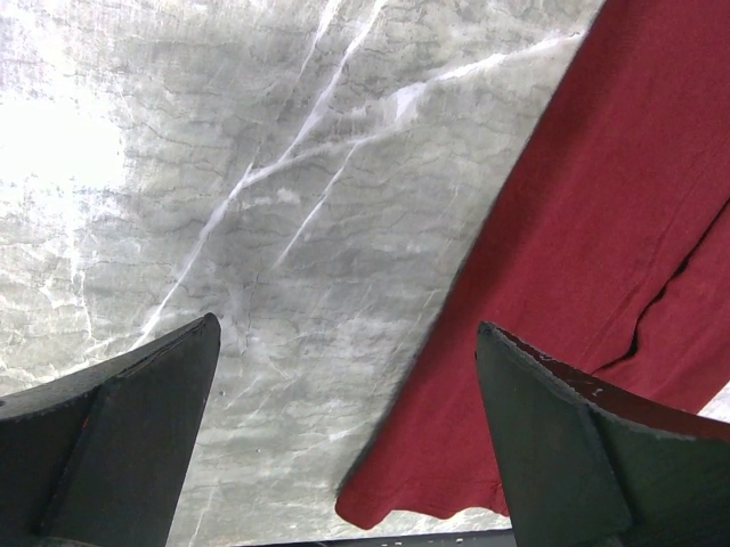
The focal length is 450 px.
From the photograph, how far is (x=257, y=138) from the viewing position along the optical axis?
0.512 feet

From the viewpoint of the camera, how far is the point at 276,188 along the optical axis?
0.546ft

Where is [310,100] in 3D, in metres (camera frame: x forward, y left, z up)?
(0.155, 0.018, 0.061)

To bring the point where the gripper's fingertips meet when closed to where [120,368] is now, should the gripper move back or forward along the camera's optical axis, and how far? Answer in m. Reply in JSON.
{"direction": "back", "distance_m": 0.052}

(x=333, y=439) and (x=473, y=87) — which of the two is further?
(x=333, y=439)

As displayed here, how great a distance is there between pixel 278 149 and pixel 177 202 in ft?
0.134

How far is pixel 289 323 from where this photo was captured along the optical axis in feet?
0.646

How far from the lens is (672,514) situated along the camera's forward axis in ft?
0.188

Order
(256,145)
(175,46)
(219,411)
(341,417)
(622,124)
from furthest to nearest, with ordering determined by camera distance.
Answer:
(341,417)
(219,411)
(622,124)
(256,145)
(175,46)

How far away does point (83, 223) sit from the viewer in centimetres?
15.4

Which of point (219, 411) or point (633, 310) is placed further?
point (633, 310)

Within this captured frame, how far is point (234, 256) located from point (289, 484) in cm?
14.5

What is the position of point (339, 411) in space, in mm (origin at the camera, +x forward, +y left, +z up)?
(231, 12, -70)

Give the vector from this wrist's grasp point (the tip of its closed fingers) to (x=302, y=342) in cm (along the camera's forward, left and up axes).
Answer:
(5.4, 2.2, -1.2)

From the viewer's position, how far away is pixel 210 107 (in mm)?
147

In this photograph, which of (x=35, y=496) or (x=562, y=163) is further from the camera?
(x=562, y=163)

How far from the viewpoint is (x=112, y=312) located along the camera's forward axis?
0.564ft

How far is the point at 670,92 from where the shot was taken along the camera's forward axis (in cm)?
18.6

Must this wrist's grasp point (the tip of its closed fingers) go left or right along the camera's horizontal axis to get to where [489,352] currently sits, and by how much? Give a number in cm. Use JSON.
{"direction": "right", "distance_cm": 4.3}

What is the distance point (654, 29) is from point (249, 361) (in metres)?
0.214

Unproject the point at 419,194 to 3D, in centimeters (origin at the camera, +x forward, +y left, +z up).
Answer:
(18.4, -2.3, 3.4)

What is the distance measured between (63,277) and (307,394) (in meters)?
0.116

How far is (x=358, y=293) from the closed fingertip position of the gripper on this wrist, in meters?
0.051

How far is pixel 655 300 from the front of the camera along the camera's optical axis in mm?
255

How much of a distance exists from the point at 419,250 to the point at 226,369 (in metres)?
0.101

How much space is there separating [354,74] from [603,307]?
18.2 centimetres

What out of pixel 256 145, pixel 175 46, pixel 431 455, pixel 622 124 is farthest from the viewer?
pixel 431 455
